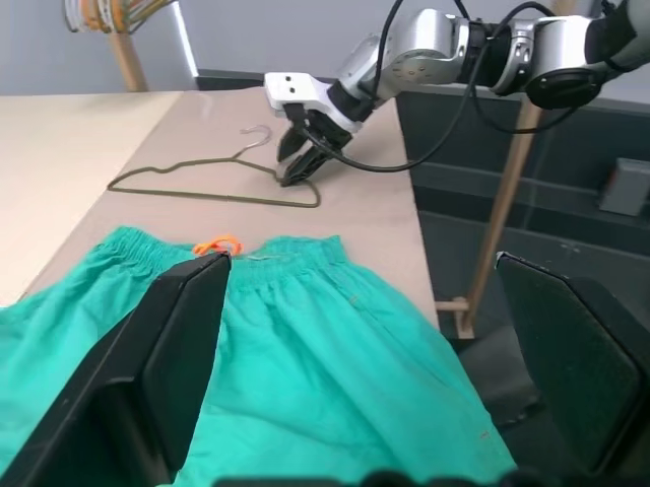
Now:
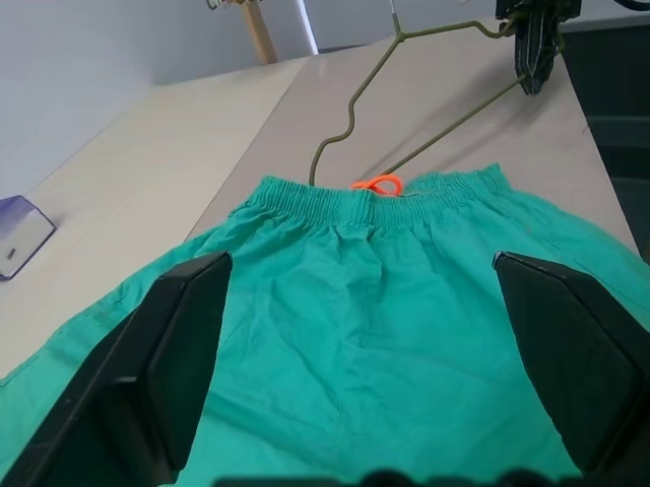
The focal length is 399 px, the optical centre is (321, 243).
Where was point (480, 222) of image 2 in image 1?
[318, 290]
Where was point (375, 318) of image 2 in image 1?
[220, 380]
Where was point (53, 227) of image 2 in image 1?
out of view
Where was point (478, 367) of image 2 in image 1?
[305, 424]
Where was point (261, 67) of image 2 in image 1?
[128, 94]
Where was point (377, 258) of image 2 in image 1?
[225, 322]
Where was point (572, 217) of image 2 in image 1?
[389, 287]
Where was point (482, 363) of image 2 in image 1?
[308, 421]
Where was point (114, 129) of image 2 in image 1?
out of view
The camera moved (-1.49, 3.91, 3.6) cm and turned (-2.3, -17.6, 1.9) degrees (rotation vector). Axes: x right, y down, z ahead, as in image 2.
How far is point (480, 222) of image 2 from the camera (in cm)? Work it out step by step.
Same point in image 1: (318, 290)
Lens distortion: small
Without the rotation = (318, 290) rotated by (2.3, 17.6, -1.9) degrees = (445, 274)
Disparity in y = 274 - 222 = 52 px
Pixels from centre = 274 - 243 = 31 px
Depth = (focal length * move down - pixels from centre * move ahead) / disparity = (399 * 3.91 - 31 * 3.6) / 52 = (1560.09 - 111.6) / 52 = 1448.49 / 52 = 27.9 cm
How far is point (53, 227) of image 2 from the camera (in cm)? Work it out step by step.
Same point in image 1: out of view, so can't triangulate
Depth: about 49.4 cm
